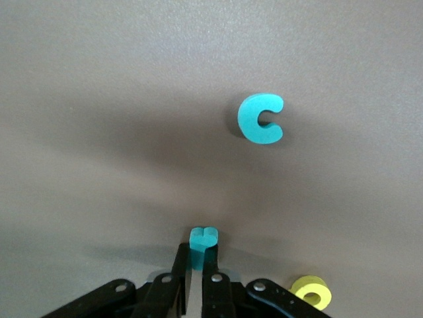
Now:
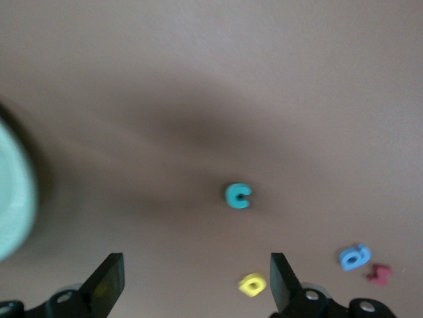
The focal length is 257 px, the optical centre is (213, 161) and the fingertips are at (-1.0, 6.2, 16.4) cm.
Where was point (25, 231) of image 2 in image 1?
out of view
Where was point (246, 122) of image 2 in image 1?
out of view
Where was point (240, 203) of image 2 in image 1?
[268, 134]
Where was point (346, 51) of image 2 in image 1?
out of view
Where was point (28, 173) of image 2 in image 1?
out of view
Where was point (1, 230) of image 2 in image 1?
out of view
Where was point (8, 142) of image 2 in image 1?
out of view
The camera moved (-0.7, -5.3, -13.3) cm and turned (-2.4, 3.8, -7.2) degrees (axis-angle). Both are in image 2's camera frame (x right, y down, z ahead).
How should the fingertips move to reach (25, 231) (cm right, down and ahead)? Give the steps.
Same point in image 1: out of view, so can't triangulate
Depth ≈ 23.6 cm
Right of the camera ≈ -17.5 cm
Down from the camera ≈ 6.5 cm
From the fingertips = (right, down, depth) - fingertips = (-17.5, 6.5, 23.6) - (-1.0, 6.2, 16.4) = (-16.5, 0.3, 7.2) cm
Is that point where the fingertips would close? no
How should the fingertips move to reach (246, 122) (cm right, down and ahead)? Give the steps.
Same point in image 1: out of view, so can't triangulate
Depth ≈ 23.6 cm
Right of the camera = (x - centre x) · depth / focal length = (246 - 213) · 23.6 / 257 = 3.0 cm
Down from the camera = (y - centre y) · depth / focal length = (122 - 161) · 23.6 / 257 = -3.6 cm
From the fingertips = (right, down, depth) - fingertips = (3.0, -3.6, 23.6) - (-1.0, 6.2, 16.4) = (4.0, -9.8, 7.2) cm
Is that point where the fingertips would close? no
